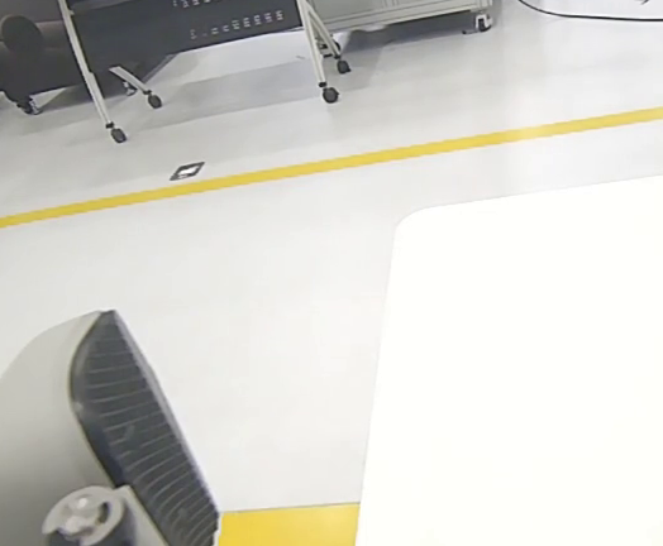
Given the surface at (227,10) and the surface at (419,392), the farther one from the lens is the surface at (227,10).
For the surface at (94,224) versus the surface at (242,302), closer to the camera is the surface at (242,302).
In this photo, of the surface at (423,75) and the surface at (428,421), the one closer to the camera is the surface at (428,421).
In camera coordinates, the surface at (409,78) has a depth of 278cm.
